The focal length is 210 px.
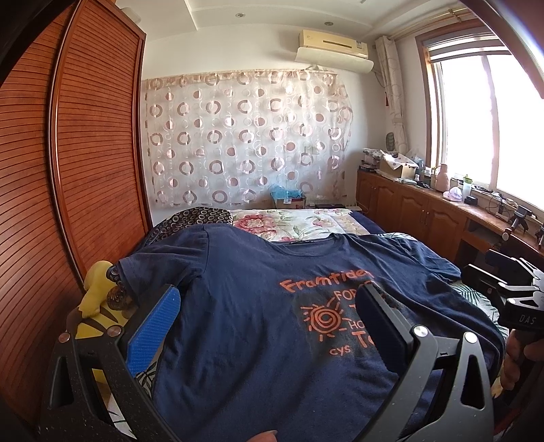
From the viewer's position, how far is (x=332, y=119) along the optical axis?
1982 millimetres

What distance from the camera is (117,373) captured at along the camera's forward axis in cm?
4.3

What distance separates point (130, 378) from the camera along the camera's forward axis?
43 millimetres

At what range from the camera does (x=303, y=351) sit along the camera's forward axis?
0.788 feet

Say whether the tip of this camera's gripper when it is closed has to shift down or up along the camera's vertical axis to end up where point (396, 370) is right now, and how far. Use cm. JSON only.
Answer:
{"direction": "down", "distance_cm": 2.2}

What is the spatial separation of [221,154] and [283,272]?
1.892m

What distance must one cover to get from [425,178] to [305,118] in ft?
4.449

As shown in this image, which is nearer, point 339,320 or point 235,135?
point 339,320

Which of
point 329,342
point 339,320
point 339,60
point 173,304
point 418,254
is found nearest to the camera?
point 173,304

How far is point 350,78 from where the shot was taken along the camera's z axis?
1811mm

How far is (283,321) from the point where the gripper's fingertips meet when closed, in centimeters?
19.4

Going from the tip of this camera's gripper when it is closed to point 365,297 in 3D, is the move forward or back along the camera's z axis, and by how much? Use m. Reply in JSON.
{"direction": "back", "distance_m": 0.036}

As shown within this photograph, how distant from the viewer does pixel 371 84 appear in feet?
6.031

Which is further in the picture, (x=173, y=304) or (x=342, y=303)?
(x=342, y=303)

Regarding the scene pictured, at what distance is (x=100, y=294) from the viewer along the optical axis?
1.279ft

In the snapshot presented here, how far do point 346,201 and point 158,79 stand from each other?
8.392 ft

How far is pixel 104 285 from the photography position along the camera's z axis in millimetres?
412

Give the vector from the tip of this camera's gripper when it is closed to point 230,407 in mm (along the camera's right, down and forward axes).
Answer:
(-40, 159, 34)

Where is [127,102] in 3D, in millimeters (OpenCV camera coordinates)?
(-811, -732, 852)

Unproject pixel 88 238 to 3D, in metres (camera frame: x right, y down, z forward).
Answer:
(-0.747, 0.039, 0.643)

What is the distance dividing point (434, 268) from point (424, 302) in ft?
0.481

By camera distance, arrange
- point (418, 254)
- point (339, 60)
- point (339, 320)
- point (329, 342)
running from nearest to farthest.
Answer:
point (329, 342), point (339, 320), point (418, 254), point (339, 60)

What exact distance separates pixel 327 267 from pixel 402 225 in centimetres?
158.4

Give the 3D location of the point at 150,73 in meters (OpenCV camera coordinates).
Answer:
(-1.285, -1.703, 1.563)

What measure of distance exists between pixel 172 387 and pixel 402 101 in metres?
2.653

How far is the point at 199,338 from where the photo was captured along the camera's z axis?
0.248 metres

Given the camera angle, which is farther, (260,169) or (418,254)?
(260,169)
